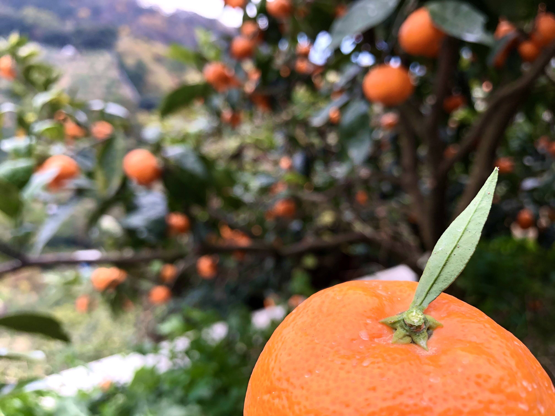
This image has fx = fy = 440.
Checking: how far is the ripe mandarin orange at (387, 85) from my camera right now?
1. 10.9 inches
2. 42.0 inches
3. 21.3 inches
3.

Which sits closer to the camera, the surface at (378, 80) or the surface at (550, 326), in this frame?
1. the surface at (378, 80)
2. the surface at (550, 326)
1.

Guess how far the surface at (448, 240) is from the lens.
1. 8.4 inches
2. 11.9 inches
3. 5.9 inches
1.

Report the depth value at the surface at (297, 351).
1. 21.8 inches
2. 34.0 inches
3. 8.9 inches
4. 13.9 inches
3.

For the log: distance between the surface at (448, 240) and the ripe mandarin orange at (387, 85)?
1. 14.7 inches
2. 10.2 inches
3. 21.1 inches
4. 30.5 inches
1.

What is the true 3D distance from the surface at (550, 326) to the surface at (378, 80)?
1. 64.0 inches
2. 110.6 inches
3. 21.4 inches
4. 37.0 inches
3.

